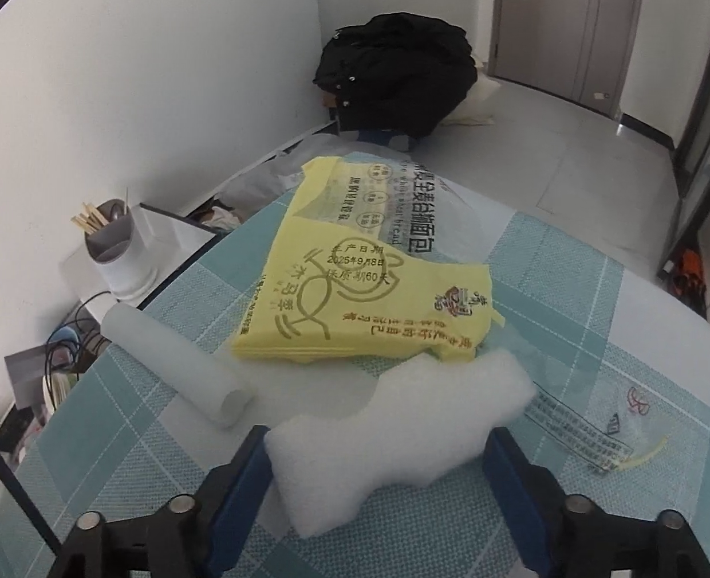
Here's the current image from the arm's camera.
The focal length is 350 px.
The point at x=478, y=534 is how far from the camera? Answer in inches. I'd estimate 3.6 inches.
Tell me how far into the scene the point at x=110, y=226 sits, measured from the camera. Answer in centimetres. Its depth is about 55.4 centimetres.
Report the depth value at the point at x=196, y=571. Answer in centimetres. Close to 4.8 centimetres.
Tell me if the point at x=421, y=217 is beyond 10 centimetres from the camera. yes
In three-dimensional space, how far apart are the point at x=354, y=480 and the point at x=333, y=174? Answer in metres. Looks like 0.161 metres.
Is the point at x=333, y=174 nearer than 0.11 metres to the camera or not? no
